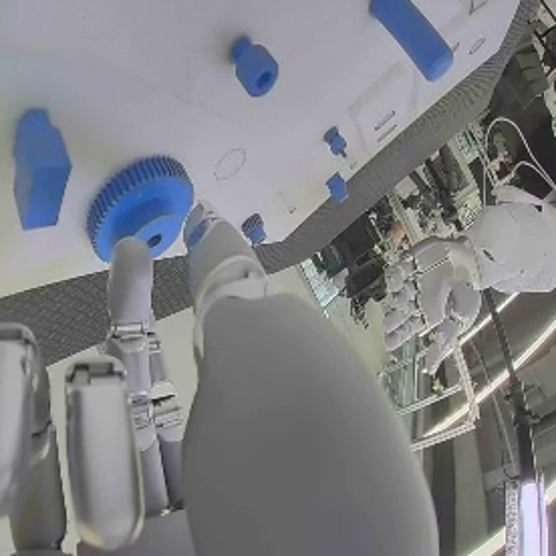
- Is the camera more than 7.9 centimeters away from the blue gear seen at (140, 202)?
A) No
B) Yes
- B) Yes
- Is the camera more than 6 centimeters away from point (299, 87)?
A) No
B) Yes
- B) Yes
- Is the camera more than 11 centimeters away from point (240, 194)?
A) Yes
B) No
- A) Yes
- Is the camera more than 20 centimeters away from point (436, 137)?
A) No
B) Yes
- B) Yes
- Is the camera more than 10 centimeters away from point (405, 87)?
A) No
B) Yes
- B) Yes
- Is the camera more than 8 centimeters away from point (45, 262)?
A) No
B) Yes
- B) Yes
